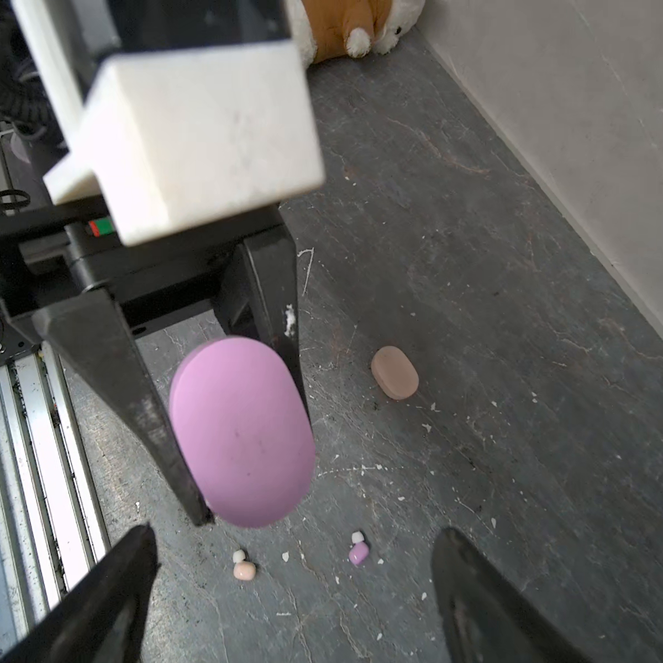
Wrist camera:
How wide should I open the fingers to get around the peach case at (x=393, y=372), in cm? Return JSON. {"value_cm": 4.7}
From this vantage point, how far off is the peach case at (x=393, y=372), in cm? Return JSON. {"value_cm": 42.3}
